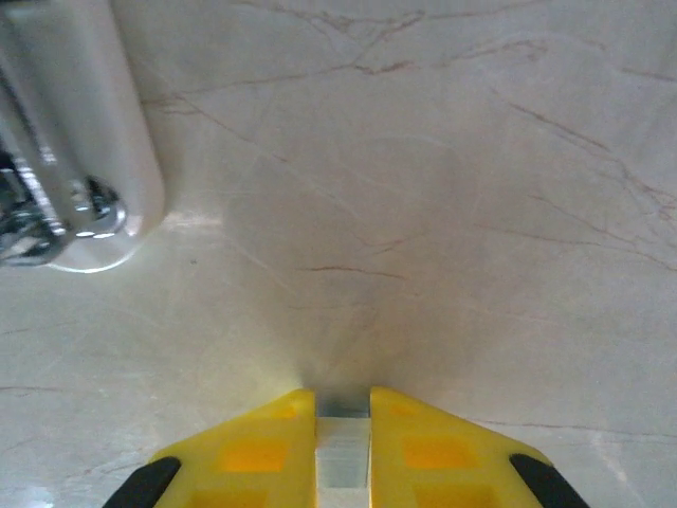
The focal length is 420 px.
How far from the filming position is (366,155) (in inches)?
2.60

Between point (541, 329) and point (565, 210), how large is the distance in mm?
26

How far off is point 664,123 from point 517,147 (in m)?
0.022

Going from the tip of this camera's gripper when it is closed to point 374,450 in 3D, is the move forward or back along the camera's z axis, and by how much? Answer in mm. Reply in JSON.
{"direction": "back", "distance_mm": 28}

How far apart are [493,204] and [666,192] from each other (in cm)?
2.8

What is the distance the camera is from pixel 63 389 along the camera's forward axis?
0.312 feet

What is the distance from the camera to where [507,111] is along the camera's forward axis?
0.062m

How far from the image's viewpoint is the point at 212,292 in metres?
0.080

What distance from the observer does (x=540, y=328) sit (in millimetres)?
82

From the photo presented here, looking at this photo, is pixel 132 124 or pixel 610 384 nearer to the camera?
pixel 132 124

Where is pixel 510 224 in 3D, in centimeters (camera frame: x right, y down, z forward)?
(3.0, -0.5, 7.1)

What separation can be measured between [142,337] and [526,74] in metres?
0.085

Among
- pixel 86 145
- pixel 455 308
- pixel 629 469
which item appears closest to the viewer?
pixel 86 145

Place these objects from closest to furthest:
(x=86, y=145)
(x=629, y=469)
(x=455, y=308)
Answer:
(x=86, y=145)
(x=455, y=308)
(x=629, y=469)

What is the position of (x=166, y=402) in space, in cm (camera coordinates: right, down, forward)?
(-3.9, 3.4, 9.6)

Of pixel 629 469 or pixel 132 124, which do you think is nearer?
pixel 132 124

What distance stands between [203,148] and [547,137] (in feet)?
0.177

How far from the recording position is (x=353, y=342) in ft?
0.281

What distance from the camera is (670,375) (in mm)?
87

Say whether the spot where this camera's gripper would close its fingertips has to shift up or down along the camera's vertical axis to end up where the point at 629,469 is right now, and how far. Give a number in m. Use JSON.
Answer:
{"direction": "down", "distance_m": 0.019}

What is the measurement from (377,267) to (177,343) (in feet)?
0.149

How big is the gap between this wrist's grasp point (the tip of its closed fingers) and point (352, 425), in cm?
0.4

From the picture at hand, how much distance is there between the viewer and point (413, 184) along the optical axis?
0.068 meters

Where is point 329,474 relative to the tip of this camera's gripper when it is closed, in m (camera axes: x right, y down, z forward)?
(-0.002, 0.018, 0.007)

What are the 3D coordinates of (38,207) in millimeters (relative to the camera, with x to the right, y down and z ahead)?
(-40, -7, 56)

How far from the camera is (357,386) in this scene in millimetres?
92

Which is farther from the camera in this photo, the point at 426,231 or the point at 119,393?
the point at 119,393
